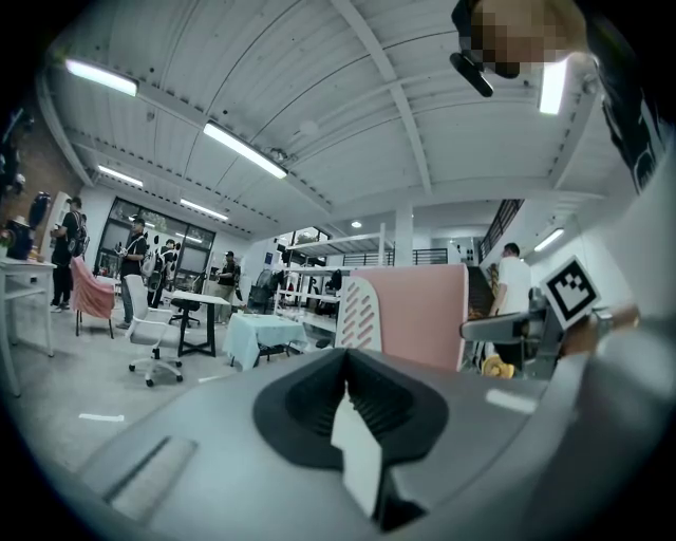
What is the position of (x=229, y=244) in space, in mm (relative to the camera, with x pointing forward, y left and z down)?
(4500, 3626, -818)

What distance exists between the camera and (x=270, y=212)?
3.74 metres

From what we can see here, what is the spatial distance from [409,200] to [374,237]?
1015 mm

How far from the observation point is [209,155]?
1.83m

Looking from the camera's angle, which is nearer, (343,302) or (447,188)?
(343,302)

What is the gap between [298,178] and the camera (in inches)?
96.56

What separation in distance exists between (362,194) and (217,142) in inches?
100.73

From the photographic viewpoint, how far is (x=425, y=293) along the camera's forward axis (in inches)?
9.75

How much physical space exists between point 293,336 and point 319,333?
4.342 feet

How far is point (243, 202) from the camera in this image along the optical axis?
3267 millimetres

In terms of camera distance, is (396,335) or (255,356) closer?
(396,335)

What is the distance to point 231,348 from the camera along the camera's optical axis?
1441 mm

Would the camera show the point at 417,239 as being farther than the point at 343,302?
Yes

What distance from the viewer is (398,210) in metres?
2.40

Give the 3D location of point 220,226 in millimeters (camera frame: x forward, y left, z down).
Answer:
(4277, 3886, -1382)

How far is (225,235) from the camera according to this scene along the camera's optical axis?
440.0 centimetres

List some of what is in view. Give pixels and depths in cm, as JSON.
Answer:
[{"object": "folder", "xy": [417, 311], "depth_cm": 25.0}]

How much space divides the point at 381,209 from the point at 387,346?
273.9cm
